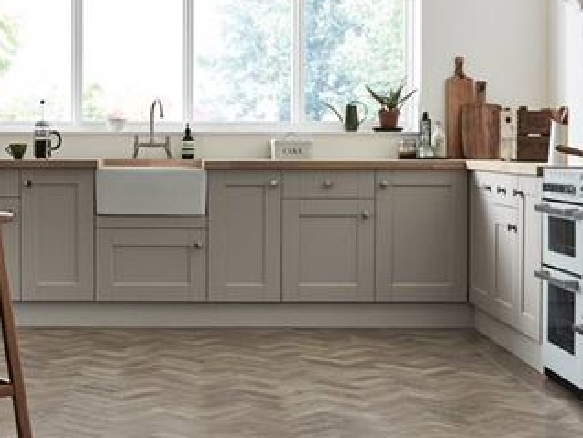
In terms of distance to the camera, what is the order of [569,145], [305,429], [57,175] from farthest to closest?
[57,175], [569,145], [305,429]

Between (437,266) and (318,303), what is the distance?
66 centimetres

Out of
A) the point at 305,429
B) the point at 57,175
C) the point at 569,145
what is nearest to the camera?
the point at 305,429

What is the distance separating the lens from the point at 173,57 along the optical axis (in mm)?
7362

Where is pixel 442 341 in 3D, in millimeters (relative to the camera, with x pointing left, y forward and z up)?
(-741, 6236, -605)

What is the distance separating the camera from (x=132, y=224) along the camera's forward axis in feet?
21.4

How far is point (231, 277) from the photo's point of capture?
6612 millimetres

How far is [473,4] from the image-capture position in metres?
7.28

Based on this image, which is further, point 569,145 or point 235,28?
point 235,28

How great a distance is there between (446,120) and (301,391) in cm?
280

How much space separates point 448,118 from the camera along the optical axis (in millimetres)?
7234

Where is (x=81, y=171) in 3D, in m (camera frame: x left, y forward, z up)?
(1.10, 6.50, 0.25)

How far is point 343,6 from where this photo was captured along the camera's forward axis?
24.4ft

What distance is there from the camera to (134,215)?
650 centimetres

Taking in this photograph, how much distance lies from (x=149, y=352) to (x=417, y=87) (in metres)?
2.52

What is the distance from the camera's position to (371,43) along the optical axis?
293 inches

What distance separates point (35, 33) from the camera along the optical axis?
7.29 meters

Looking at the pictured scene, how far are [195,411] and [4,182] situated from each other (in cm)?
251

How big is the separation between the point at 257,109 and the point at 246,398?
299 centimetres

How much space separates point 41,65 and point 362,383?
3248 millimetres

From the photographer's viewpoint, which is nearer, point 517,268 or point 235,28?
point 517,268

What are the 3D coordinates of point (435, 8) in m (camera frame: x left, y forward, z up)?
(-0.82, 7.26, 1.21)
